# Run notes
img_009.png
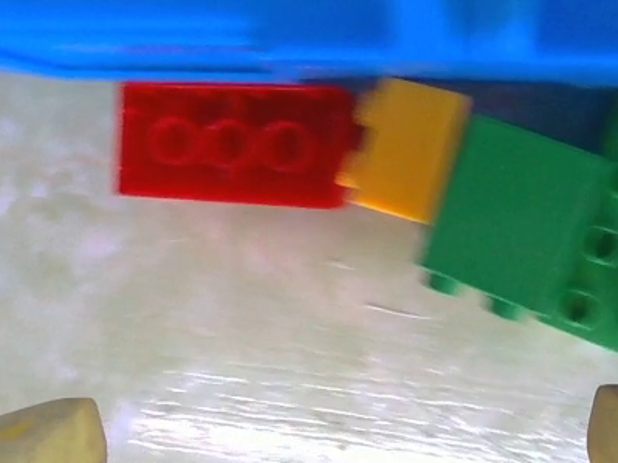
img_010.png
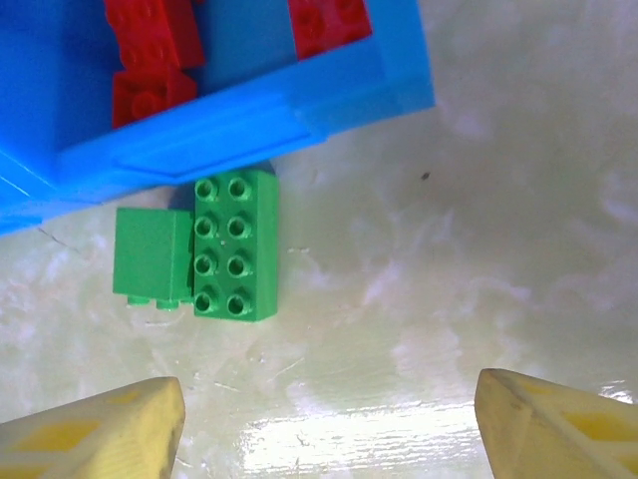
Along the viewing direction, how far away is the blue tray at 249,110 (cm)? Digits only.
12.7
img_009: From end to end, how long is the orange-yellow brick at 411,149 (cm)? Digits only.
3.2
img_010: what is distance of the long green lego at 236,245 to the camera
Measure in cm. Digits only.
16.4
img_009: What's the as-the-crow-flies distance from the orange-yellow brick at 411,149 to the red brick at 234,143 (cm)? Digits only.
5.0
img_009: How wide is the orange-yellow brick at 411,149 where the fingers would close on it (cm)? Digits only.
2.2
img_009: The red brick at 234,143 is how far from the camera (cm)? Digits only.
16.4
